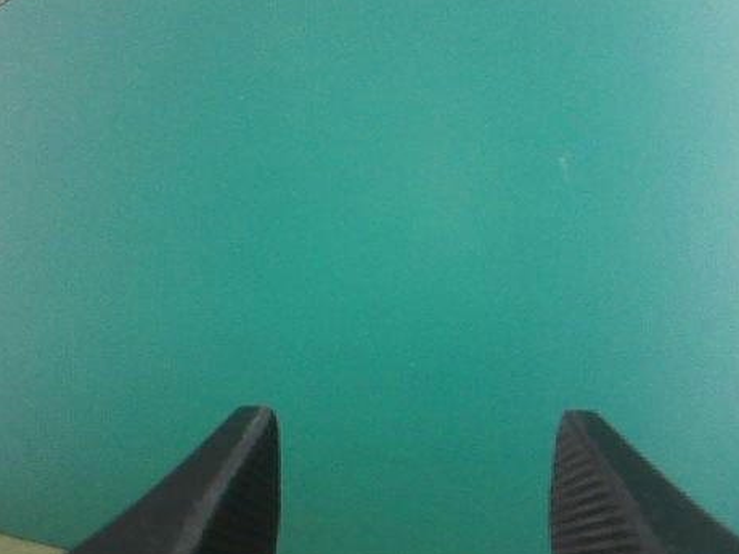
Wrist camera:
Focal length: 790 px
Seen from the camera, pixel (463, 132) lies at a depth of 300 millimeters.
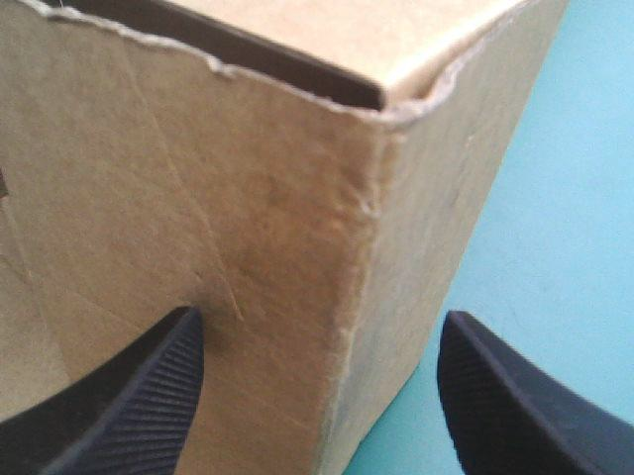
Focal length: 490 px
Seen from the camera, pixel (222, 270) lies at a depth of 110 millimeters.
